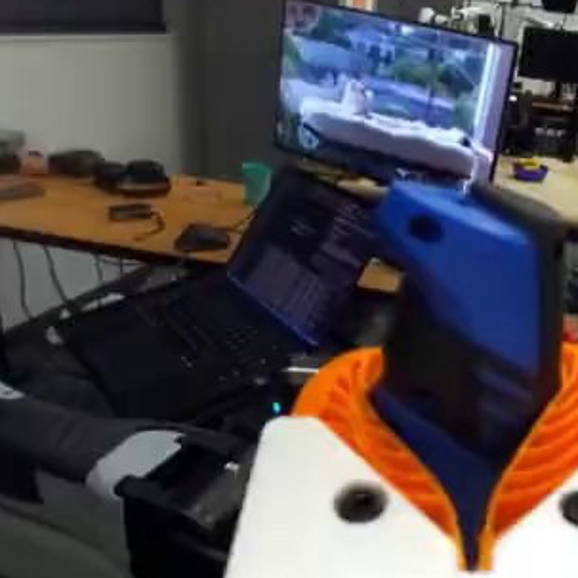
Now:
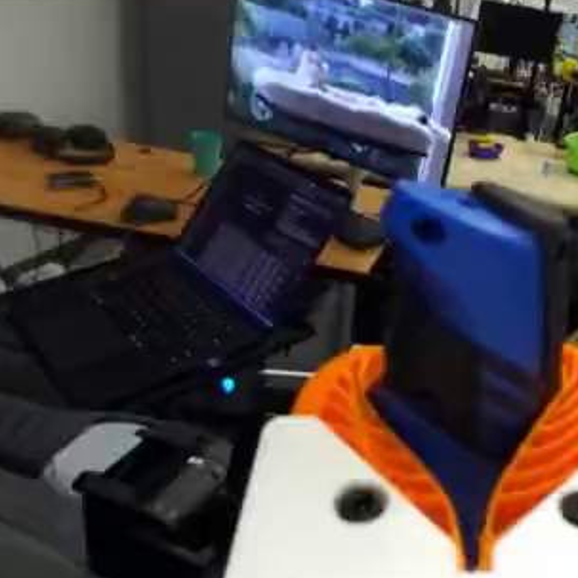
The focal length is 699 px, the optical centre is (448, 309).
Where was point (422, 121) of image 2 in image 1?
[464, 143]
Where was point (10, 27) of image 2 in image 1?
[76, 71]
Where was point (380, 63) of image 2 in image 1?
[422, 89]
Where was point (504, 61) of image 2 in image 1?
[549, 86]
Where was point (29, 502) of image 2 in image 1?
[75, 507]
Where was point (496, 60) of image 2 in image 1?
[541, 84]
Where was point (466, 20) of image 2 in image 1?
[506, 42]
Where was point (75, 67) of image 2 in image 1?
[135, 107]
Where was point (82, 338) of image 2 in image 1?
[136, 359]
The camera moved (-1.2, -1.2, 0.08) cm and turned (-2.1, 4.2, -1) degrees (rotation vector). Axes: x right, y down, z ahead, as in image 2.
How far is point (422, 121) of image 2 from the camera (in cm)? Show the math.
Same point in image 1: (464, 143)
Lens distortion: small
Without the rotation = (464, 143) rotated by (2.1, -4.2, 1) degrees = (416, 115)
Shift in x = 416 - 422 = -6 px, too small to triangulate
Estimated depth ≈ 150.8 cm
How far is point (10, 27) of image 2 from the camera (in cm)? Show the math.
Same point in image 1: (76, 71)
Lens distortion: small
Without the rotation = (76, 71) rotated by (2.1, -4.2, 1) degrees = (6, 24)
Shift in x = 6 - 10 = -4 px, too small to triangulate
Estimated depth ≈ 256.5 cm
